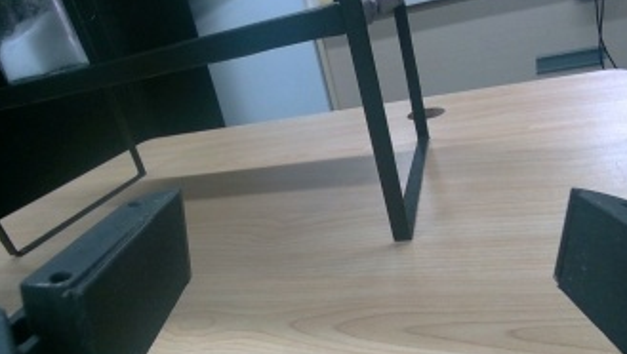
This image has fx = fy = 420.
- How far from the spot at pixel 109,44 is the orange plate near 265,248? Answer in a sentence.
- I can't answer that: there isn't an orange plate in the photo.
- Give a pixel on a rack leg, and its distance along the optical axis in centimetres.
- 380,137, 21.5 centimetres
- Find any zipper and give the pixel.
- I can't tell, because I don't see any zipper.
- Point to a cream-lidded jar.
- I don't see the cream-lidded jar anywhere in the frame.
